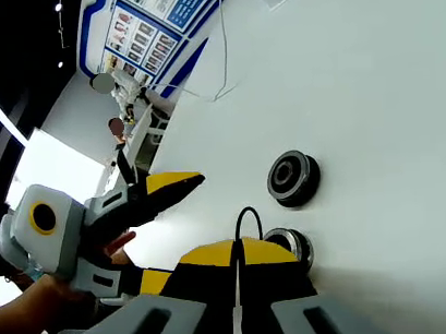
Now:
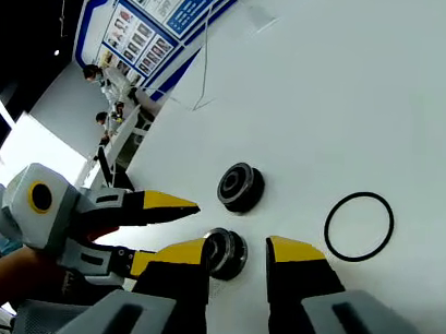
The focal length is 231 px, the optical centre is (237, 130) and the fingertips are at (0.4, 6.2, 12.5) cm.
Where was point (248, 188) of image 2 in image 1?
[306, 179]
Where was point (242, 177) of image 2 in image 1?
[297, 167]
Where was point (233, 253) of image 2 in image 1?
[301, 254]
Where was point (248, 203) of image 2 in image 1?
[305, 196]
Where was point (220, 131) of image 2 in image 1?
[253, 118]
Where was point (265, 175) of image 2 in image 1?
[319, 161]
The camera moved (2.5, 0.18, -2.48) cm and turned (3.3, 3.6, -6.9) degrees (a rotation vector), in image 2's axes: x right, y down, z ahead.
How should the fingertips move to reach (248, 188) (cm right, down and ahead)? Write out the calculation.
Same point in image 1: (306, 179)
Lens distortion: too large to triangulate
Depth ≈ 18.2 cm
Right of the camera = (x - centre x) * depth / focal length = (248 - 237) * 18.2 / 231 = 0.9 cm
Down from the camera = (y - centre y) * depth / focal length = (188 - 130) * 18.2 / 231 = 4.6 cm
Offset = (right, down, depth) - fingertips = (0.9, 4.6, 18.2) - (0.4, 6.2, 12.5) = (0.5, -1.6, 5.7) cm
Between the fingers? no
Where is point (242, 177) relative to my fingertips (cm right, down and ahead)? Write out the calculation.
Same point in image 1: (297, 167)
Lens distortion: small
Corrected for the turn = (297, 167) rotated by (-3.3, -3.6, 6.9) degrees = (277, 186)
Parallax in x = 277 - 242 = 35 px
Pixels from centre = 277 - 237 = 40 px
Depth = (focal length * move right - pixels from centre * move ahead) / parallax = (231 * 2.5 - 40 * (-2.48)) / 35 = (577.5 - (-99.2)) / 35 = 676.7 / 35 = 19.3 cm
Right of the camera = (x - centre x) * depth / focal length = (242 - 237) * 19.3 / 231 = 0.4 cm
Down from the camera = (y - centre y) * depth / focal length = (177 - 130) * 19.3 / 231 = 3.9 cm
Offset = (right, down, depth) - fingertips = (0.4, 3.9, 19.3) - (0.4, 6.2, 12.5) = (0.0, -2.3, 6.8) cm
Between the fingers? no
